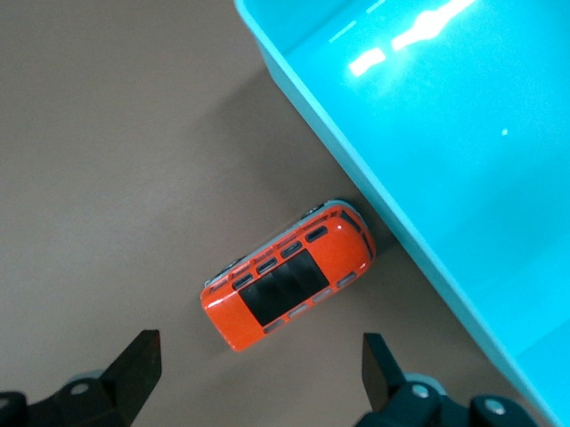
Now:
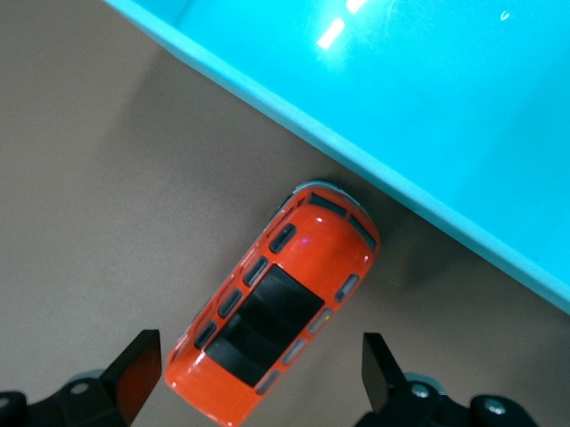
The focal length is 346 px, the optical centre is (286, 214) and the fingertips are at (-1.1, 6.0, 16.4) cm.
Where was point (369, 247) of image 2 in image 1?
[368, 258]
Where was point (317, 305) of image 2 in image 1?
[324, 285]
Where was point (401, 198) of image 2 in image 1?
[397, 231]
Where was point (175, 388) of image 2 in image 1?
[207, 310]
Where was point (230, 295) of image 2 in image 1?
[267, 260]
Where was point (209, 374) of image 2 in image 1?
[236, 308]
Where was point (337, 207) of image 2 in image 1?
[355, 225]
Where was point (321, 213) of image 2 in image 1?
[345, 226]
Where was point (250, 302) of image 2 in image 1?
[281, 268]
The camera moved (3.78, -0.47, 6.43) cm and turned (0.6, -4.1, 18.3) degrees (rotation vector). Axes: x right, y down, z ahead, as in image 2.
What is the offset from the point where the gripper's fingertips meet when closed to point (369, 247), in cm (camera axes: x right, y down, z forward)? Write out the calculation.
Match in image 1: (368, 258)
Lens distortion: small
With the camera's turn undone = (368, 258) rotated by (-0.6, 4.1, -18.3) degrees = (405, 230)
Parallax in x = 405 - 369 = 36 px
Pixels from centre = 405 - 286 = 119 px
Depth = (focal length * move right - pixels from centre * move ahead) / parallax = (346 * 3.78 - 119 * 6.43) / 36 = (1307.88 - 765.17) / 36 = 542.71 / 36 = 15.1 cm
Right of the camera = (x - centre x) * depth / focal length = (369 - 286) * 15.1 / 346 = 3.6 cm
Down from the camera = (y - centre y) * depth / focal length = (247 - 214) * 15.1 / 346 = 1.4 cm
Offset = (right, down, depth) - fingertips = (3.6, 1.4, 15.1) - (-1.1, 6.0, 16.4) = (4.7, -4.6, -1.3) cm
Between the fingers? no
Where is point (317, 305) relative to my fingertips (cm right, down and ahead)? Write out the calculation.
Match in image 1: (324, 285)
Lens distortion: small
With the camera's turn undone = (324, 285) rotated by (-0.6, 4.1, -18.3) degrees = (370, 270)
Parallax in x = 370 - 317 = 53 px
Pixels from centre = 370 - 286 = 84 px
Depth = (focal length * move right - pixels from centre * move ahead) / parallax = (346 * 3.78 - 84 * 6.43) / 53 = (1307.88 - 540.12) / 53 = 767.76 / 53 = 14.5 cm
Right of the camera = (x - centre x) * depth / focal length = (317 - 286) * 14.5 / 346 = 1.3 cm
Down from the camera = (y - centre y) * depth / focal length = (305 - 214) * 14.5 / 346 = 3.8 cm
Offset = (right, down, depth) - fingertips = (1.3, 3.8, 14.5) - (-1.1, 6.0, 16.4) = (2.4, -2.2, -1.9) cm
Between the fingers? no
